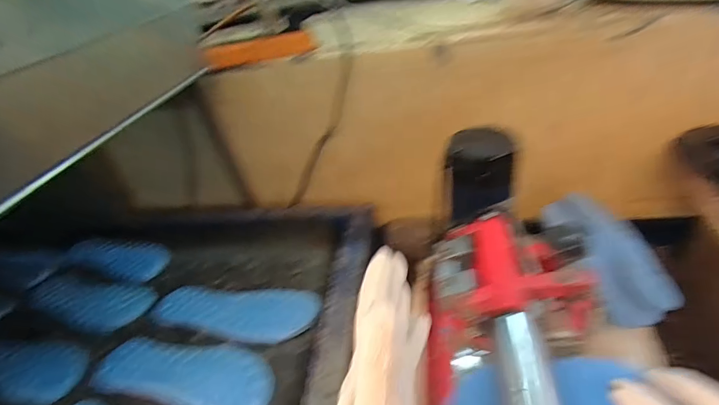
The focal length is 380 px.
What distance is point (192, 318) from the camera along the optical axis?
1.842ft

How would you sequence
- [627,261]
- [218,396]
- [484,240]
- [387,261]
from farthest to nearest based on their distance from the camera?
[627,261]
[218,396]
[484,240]
[387,261]

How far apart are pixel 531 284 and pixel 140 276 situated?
2.049 feet

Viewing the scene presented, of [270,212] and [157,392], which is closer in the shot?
[157,392]

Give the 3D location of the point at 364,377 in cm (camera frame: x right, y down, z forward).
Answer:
(0.3, 9.4, 20.4)

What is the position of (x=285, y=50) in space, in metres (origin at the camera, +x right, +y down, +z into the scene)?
(-0.124, -0.253, 0.633)

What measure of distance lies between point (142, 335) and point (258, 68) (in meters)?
0.438

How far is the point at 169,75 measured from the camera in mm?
655

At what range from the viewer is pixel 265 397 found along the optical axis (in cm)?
45.5

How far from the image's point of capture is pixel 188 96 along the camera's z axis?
633 mm

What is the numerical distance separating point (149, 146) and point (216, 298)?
0.336m

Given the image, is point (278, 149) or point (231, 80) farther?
point (278, 149)

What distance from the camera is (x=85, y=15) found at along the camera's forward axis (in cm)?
47.1

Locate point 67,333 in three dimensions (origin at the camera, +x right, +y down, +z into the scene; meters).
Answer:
(-0.440, 0.197, 0.572)

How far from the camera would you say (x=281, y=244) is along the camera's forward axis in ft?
2.178

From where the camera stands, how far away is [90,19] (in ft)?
1.571

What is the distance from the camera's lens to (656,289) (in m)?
0.484

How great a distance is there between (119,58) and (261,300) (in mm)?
397

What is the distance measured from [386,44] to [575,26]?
0.262 m

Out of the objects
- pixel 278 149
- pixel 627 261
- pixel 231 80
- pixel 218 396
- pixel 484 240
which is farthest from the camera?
pixel 278 149

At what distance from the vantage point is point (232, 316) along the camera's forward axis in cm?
55.2

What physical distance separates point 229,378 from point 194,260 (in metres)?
0.275

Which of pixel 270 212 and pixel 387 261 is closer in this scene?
pixel 387 261
